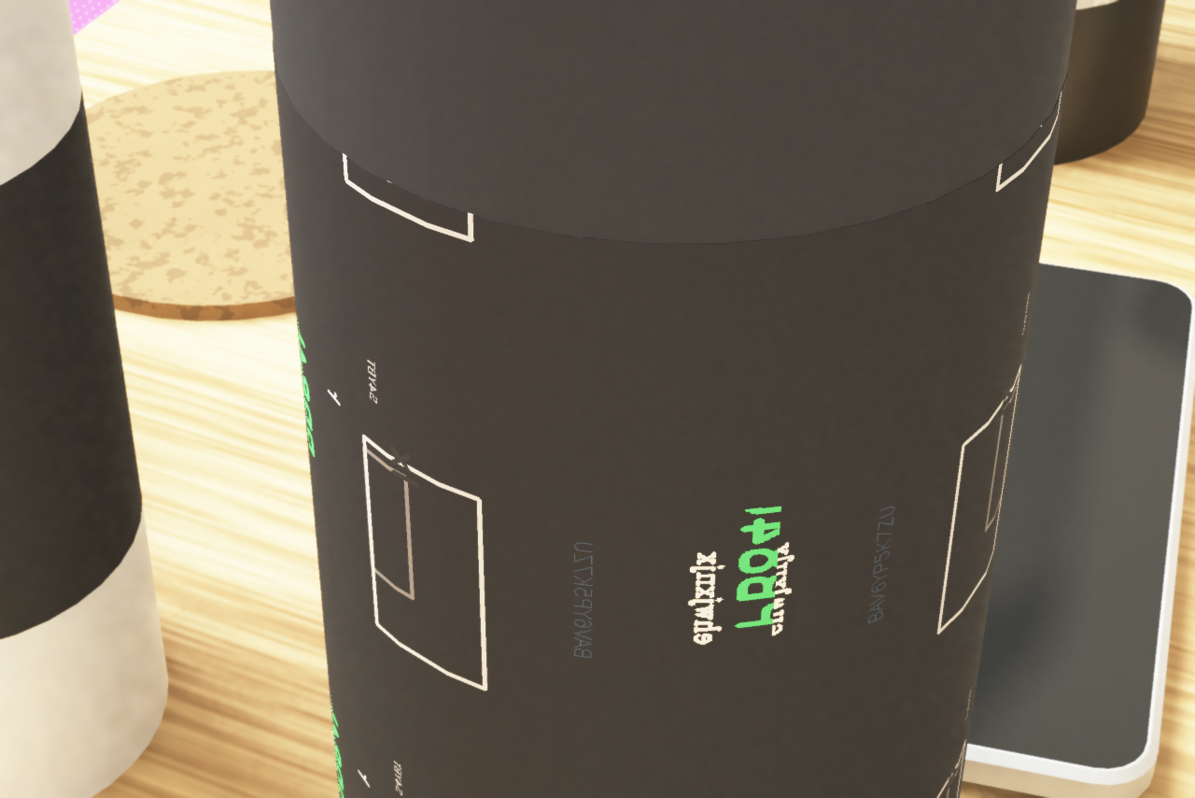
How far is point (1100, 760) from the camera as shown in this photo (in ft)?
1.21

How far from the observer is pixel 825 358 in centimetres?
23.5

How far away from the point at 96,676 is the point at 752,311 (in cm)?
17.1

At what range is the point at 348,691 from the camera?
0.29 metres

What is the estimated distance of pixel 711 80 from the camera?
0.21 metres

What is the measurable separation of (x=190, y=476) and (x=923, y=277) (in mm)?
233

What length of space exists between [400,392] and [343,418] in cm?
1.5

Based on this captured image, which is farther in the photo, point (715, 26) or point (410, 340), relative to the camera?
point (410, 340)

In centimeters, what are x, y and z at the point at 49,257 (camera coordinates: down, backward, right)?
(-2.0, -31.8, -7.6)

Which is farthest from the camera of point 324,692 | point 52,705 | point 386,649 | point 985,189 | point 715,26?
point 324,692

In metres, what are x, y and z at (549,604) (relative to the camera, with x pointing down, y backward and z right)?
(0.023, -0.254, -0.005)

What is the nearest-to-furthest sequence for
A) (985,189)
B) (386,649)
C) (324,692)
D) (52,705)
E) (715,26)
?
(715,26), (985,189), (386,649), (52,705), (324,692)

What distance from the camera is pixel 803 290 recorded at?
0.23 m

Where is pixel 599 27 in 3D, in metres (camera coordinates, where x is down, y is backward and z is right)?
(-0.034, -0.210, 0.000)

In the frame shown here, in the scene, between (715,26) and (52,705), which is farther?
(52,705)

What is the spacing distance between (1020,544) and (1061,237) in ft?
0.38

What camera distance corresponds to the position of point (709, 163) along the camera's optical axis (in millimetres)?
218

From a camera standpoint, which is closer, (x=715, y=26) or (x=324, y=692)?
(x=715, y=26)

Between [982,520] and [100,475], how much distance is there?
14.0 centimetres

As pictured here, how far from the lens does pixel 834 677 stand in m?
0.27

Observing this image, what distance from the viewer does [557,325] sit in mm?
231

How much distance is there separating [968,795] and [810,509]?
0.471 feet

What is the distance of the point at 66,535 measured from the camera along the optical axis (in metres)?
0.34
